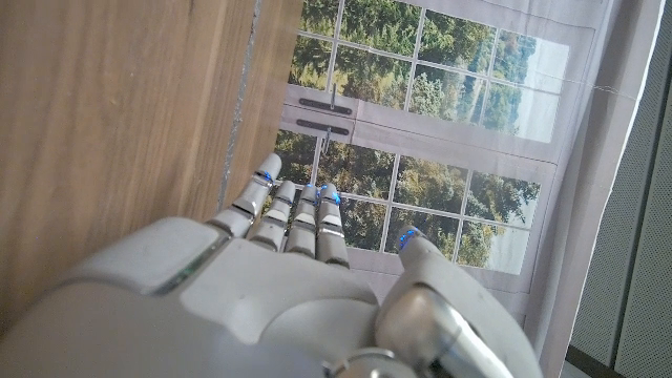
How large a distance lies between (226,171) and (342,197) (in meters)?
0.316

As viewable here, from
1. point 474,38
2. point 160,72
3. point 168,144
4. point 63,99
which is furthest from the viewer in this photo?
point 474,38

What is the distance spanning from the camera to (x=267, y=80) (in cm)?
38.4

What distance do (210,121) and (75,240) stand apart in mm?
141

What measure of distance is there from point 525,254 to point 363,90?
582 mm

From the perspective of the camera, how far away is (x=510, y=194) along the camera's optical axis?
0.613 m

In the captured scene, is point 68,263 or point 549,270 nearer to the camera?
point 68,263

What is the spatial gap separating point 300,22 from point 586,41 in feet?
2.360

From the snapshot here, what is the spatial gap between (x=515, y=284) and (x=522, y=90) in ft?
1.531

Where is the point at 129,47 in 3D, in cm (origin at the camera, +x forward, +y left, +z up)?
(12.6, 11.3, 7.4)

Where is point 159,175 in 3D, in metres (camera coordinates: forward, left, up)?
(0.170, 0.131, 0.014)

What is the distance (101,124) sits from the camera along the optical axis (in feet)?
0.393

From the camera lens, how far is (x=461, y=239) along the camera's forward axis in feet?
2.000

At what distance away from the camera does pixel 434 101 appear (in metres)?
0.580

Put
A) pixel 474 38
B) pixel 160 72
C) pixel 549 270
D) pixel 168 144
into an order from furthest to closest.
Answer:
pixel 549 270 → pixel 474 38 → pixel 168 144 → pixel 160 72

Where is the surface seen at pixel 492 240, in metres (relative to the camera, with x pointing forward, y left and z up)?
(0.618, -0.402, -0.106)

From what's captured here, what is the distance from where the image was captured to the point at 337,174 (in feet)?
1.856

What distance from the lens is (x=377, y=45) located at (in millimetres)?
563

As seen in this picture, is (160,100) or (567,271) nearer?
(160,100)

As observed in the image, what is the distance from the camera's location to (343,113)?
560mm

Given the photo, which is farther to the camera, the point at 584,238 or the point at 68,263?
the point at 584,238

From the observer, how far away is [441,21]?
0.571 metres

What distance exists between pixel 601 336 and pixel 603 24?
3.939 ft
